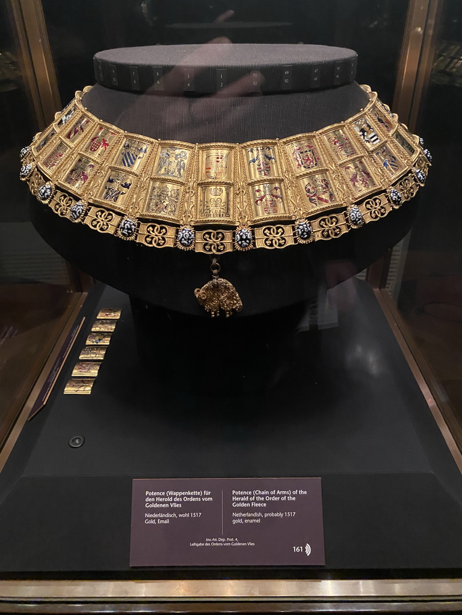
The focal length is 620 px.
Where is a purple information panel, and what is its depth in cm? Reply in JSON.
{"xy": [226, 522], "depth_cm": 60.5}
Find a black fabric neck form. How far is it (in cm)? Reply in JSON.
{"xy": [226, 66], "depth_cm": 53.5}
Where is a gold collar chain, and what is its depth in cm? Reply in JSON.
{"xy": [224, 181], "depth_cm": 53.4}
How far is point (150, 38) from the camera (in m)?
0.770
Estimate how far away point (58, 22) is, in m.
0.779
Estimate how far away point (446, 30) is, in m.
0.734
